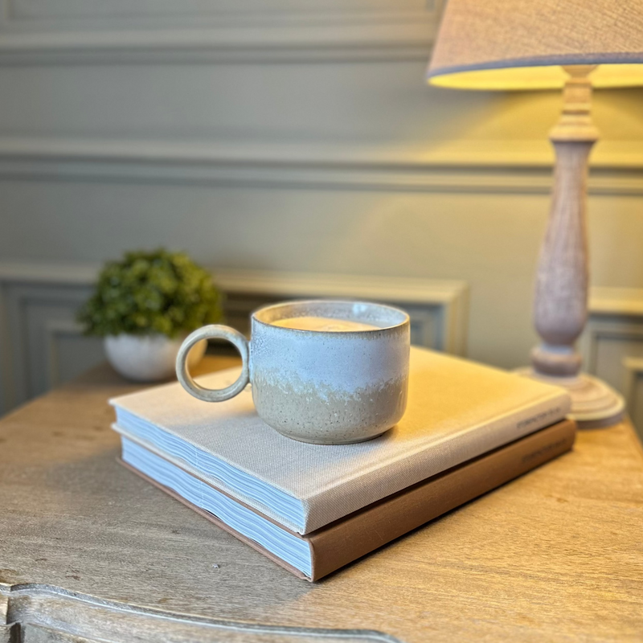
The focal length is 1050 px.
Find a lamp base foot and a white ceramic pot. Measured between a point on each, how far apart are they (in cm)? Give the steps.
Lamp base foot: pixel (587, 399), depth ≈ 79.9 cm
White ceramic pot: pixel (148, 355), depth ≈ 85.2 cm
Difference across the image ≈ 34.5 cm
Depth difference = 85.2 - 79.9 = 5.3 cm
Total distance = √(difference across the image² + depth difference²) = √(34.5² + 5.3²) = 34.9 cm
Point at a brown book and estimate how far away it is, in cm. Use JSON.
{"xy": [403, 504], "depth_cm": 62.0}
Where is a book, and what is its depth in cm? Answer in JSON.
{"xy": [336, 473], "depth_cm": 60.0}
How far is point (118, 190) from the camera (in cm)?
99.8
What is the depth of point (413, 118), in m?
0.913
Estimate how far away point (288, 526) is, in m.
0.582
